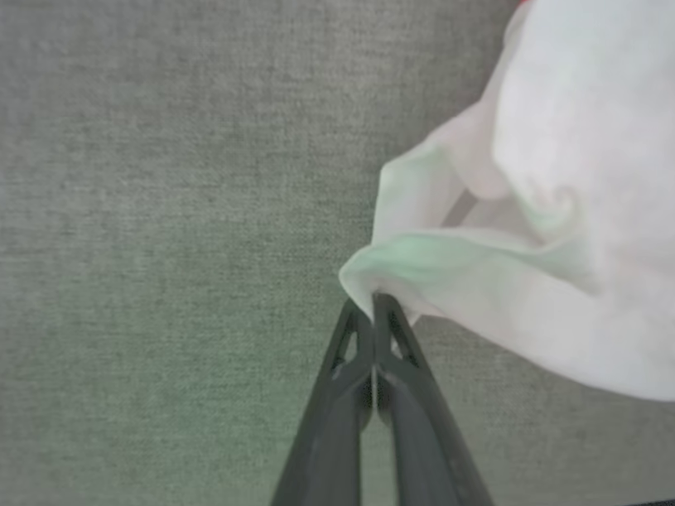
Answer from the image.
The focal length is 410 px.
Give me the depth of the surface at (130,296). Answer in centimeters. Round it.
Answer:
about 10 centimeters
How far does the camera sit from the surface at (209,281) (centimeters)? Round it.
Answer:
about 10 centimeters
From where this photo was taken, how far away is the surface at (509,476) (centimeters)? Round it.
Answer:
about 12 centimeters
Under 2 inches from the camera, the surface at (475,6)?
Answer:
nope
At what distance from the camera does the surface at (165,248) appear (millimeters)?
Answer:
about 102 millimeters
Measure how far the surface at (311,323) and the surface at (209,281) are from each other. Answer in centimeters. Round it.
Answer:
about 3 centimeters
